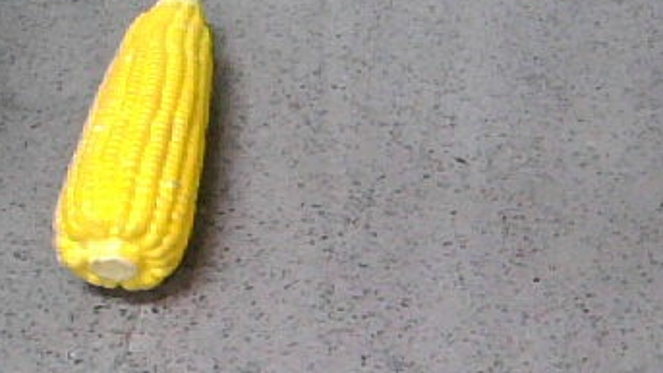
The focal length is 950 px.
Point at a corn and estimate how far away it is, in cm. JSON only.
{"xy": [132, 180], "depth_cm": 35.6}
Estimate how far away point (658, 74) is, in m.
0.481
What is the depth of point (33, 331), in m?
0.362
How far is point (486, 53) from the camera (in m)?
0.493
